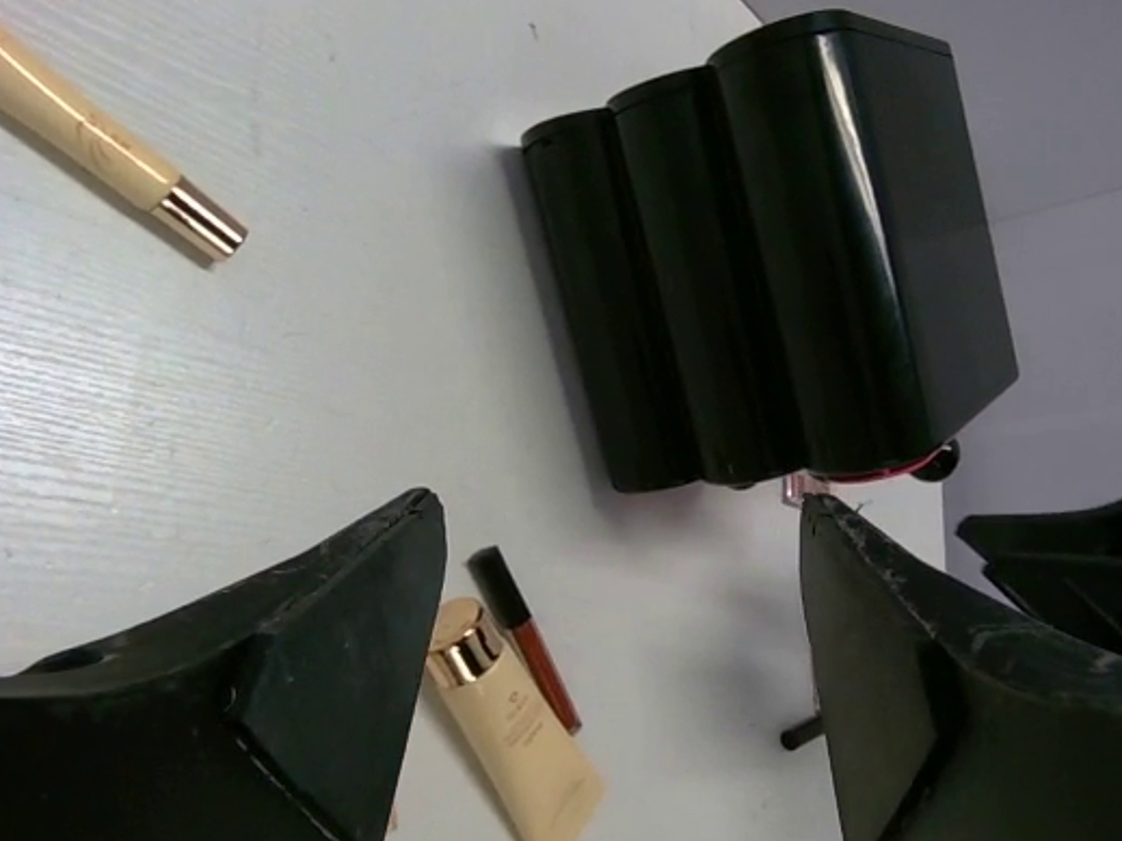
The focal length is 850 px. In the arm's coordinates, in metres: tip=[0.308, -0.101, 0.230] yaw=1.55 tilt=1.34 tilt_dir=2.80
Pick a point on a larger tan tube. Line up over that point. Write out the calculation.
Larger tan tube: pixel (14, 81)
Going straight down, the gripper lands at: (110, 577)
Offset right in the picture: about -0.059 m
Offset up in the picture: about 0.150 m
Picture right, in the arm's axes = (cos(yaw), sin(yaw)) = (cos(1.55), sin(1.55)) = (0.021, 1.000)
Picture up, in the arm's axes = (-sin(yaw), cos(yaw)) = (-1.000, 0.021)
Move = offset right * picture right + offset up * picture up = -0.059 * (0.021, 1.000) + 0.150 * (-1.000, 0.021) = (-0.151, -0.056) m
Target = tip + move = (0.308, -0.101) + (-0.151, -0.056) = (0.157, -0.157) m
Distance to move = sqrt((-0.151)^2 + (-0.056)^2) = 0.161 m
Lined up before the move (within 0.02 m)? 0.161 >= 0.02, so no
